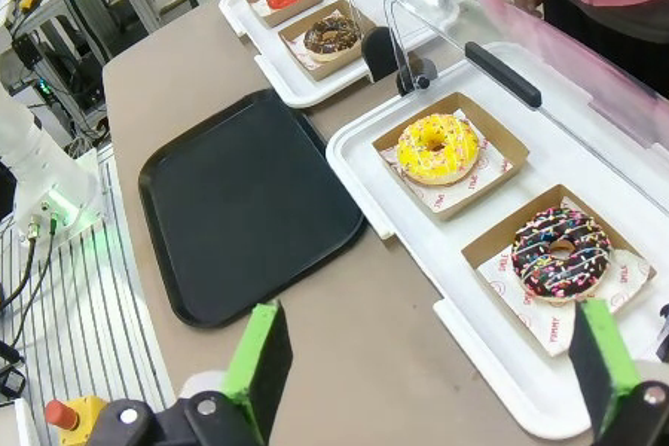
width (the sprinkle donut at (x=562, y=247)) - 9cm
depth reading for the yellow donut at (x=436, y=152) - 62cm
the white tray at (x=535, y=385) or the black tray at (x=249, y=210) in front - the white tray
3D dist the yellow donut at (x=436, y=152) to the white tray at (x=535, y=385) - 29cm
